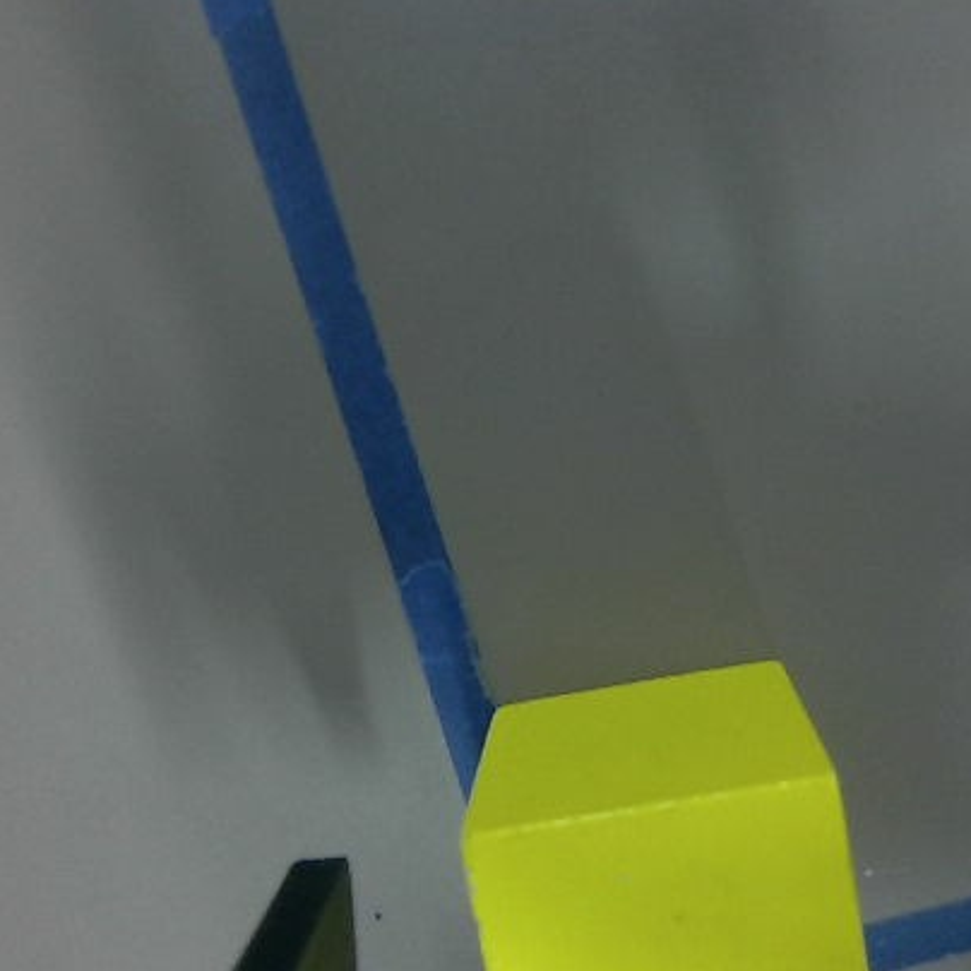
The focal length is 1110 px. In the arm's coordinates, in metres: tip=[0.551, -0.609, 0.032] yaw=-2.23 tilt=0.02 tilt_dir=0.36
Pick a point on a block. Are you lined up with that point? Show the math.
Block: pixel (659, 871)
Where the gripper would land: (686, 877)
Error right in the picture ~ -0.005 m
Error up in the picture ~ 0.008 m
Picture right, in the arm's axes = (cos(yaw), sin(yaw)) = (cos(-2.23), sin(-2.23)) = (-0.612, -0.790)
Picture up, in the arm's axes = (-sin(yaw), cos(yaw)) = (0.790, -0.612)
Move = error right * picture right + error up * picture up = -0.005 * (-0.612, -0.790) + 0.008 * (0.790, -0.612) = (0.009, -0.001) m
Goal = tip + move = (0.551, -0.609) + (0.009, -0.001) = (0.560, -0.610) m
Length of the move = sqrt(0.009**2 + (-0.001)**2) = 0.009 m
Lined up (within 0.02 m)? 0.009 < 0.02, so yes
